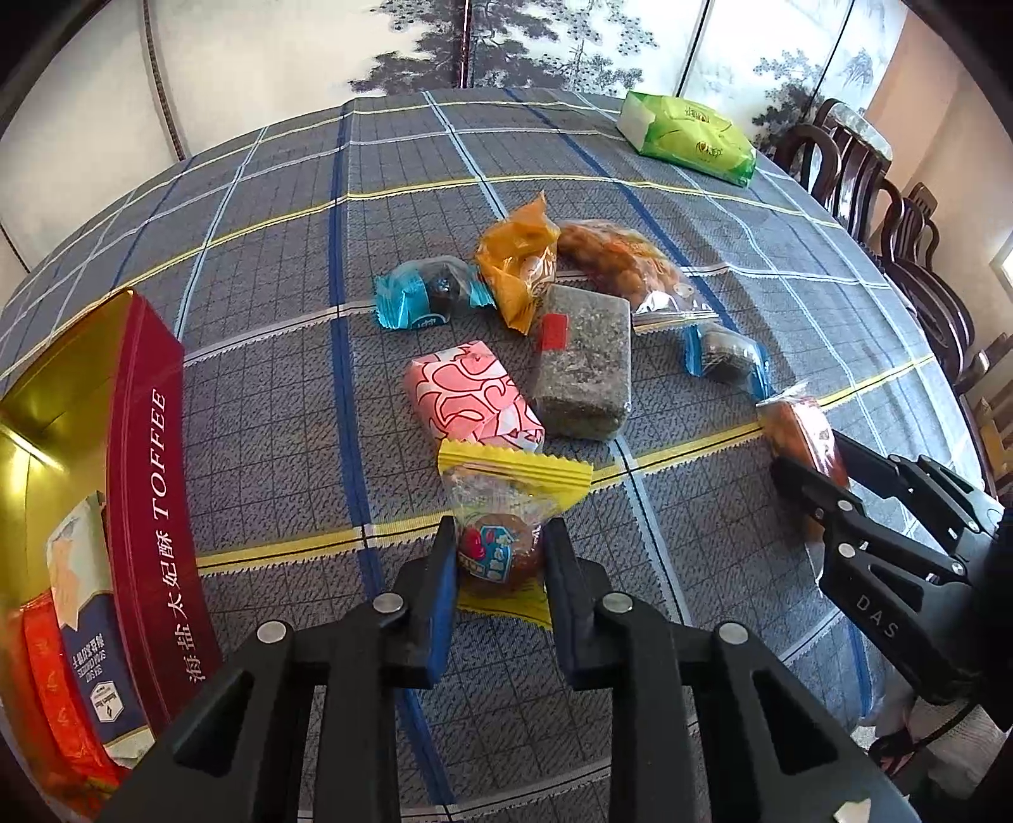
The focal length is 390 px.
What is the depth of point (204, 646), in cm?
9.7
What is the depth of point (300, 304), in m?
0.174
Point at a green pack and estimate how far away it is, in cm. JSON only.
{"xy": [673, 130], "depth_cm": 25.9}
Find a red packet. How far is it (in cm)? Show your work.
Location: (462, 392)
Opposite edges: (430, 434), (513, 381)
Size in pixels = sqrt((513 - 430)^2 + (434 - 381)^2) = 98 px
Real size ≈ 3.4 cm
Depth = focal length * real size / size in pixels = 390 * 3.4 / 98 = 13.5 cm
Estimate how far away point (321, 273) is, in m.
0.184
